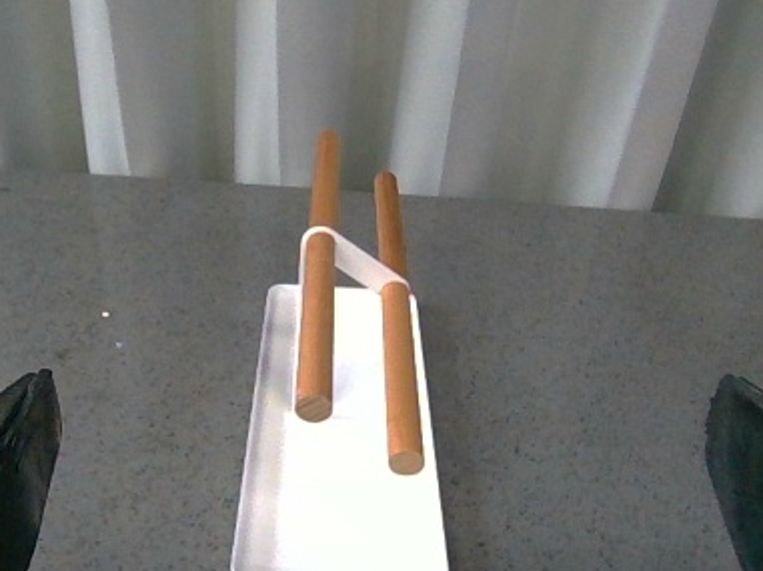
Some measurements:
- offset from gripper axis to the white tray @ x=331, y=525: Right by 0.7 cm / down by 27.1 cm.
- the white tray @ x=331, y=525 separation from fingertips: 34.2 cm.
